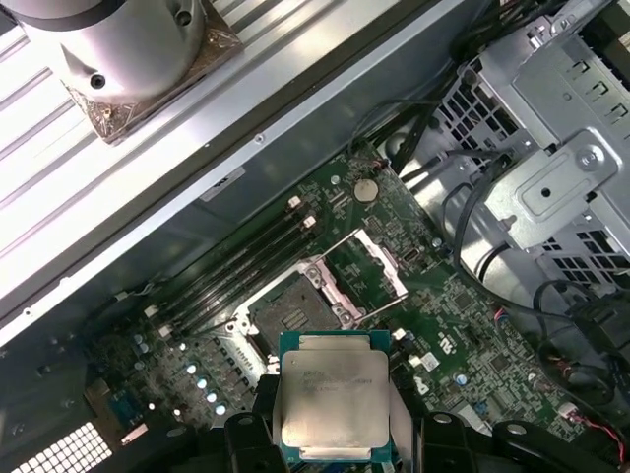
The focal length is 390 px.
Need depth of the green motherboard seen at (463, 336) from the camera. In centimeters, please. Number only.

32.3

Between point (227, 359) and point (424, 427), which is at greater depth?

point (227, 359)

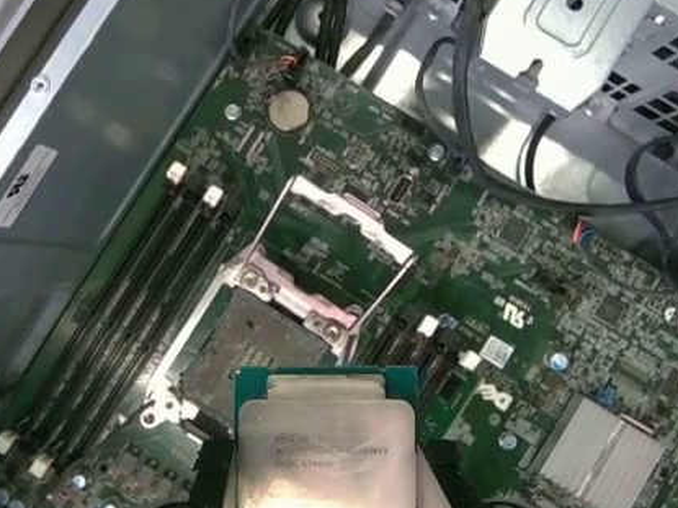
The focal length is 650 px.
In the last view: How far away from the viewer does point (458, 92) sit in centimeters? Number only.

25.8

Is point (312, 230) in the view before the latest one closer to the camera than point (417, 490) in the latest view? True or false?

False

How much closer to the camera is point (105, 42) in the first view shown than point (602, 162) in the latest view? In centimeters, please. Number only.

4.4

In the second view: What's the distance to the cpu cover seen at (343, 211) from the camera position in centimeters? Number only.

30.7

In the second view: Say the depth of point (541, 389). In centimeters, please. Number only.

31.7

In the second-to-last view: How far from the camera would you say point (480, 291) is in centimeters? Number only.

31.8

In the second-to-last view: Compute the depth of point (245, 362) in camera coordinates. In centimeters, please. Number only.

32.5

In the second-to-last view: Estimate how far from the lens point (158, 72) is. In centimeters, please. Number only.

33.7

